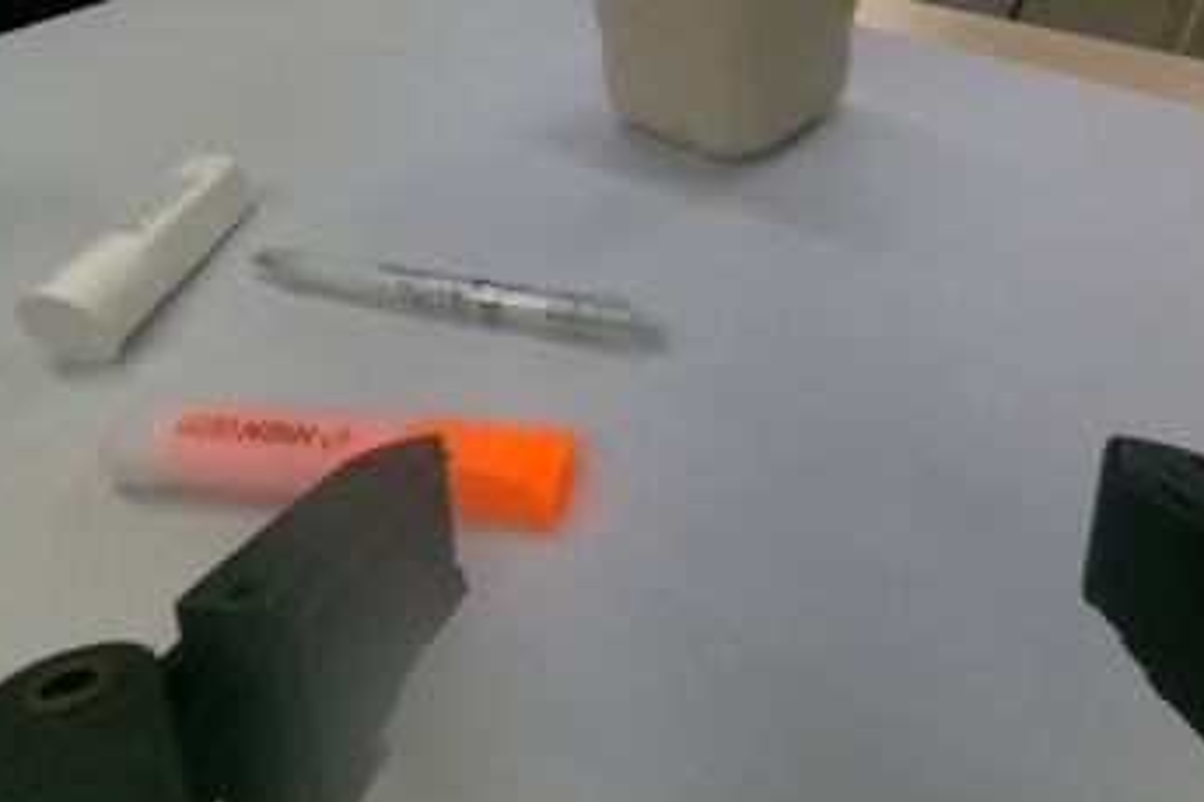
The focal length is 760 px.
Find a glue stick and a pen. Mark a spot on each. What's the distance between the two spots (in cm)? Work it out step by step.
Glue stick: pixel (134, 257), depth ≈ 23.3 cm
Pen: pixel (456, 295), depth ≈ 23.4 cm
Gap across the image ≈ 10.1 cm
Depth gap = 23.4 - 23.3 = 0.1 cm
Distance = √(gap across the image² + depth gap²) = √(10.1² + 0.1²) = 10.1 cm
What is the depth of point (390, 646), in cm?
7.7
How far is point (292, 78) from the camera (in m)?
0.361
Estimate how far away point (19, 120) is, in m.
0.343
